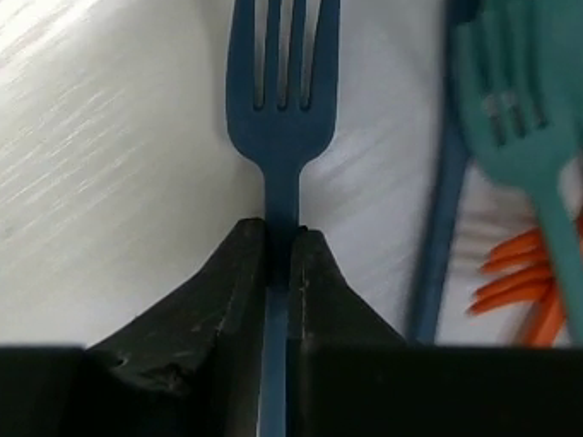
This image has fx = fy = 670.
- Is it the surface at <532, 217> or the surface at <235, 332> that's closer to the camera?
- the surface at <235, 332>
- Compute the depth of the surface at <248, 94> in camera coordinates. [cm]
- 13.0 cm
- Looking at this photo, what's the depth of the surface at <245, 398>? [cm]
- 9.6 cm
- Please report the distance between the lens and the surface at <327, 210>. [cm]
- 15.4 cm
